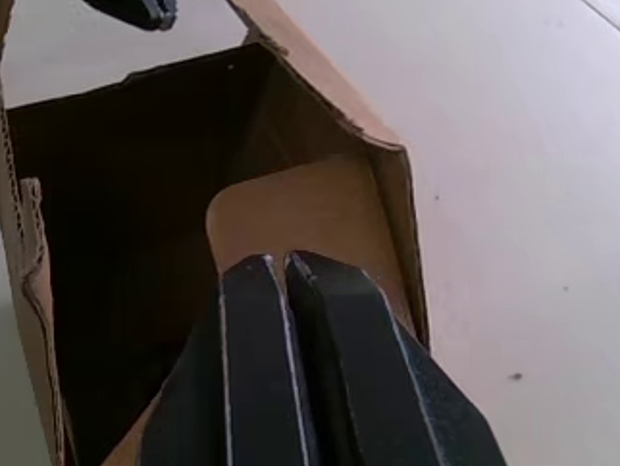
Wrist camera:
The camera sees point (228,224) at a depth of 128mm.
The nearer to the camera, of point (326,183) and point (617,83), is point (326,183).
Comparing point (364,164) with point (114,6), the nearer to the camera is point (364,164).
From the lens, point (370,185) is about 137mm away.
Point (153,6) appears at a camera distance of 169mm.
